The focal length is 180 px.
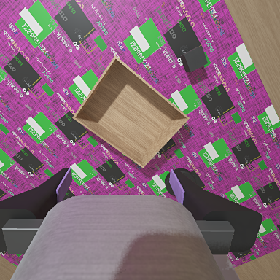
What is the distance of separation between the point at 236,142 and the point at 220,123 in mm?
77

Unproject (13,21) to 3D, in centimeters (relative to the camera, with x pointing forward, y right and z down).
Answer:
(38.6, -28.6, -26.7)

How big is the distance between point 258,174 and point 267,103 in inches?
8.25

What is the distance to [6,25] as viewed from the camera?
15.26 inches

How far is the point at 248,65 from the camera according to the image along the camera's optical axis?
17.79 inches

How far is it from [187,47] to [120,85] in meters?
0.18

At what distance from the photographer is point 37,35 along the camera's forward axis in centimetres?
39.8

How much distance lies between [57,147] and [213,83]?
452 mm

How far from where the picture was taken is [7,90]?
17.20 inches

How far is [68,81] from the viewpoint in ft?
1.44

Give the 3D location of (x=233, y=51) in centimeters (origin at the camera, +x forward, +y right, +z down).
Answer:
(43.9, 21.5, -20.6)

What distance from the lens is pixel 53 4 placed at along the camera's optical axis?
14.96 inches

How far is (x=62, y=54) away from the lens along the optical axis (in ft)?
1.36

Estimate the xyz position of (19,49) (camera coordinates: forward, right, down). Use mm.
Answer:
(407, -285, -214)

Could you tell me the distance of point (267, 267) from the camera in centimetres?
188.3

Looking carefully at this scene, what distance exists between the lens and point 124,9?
393 mm
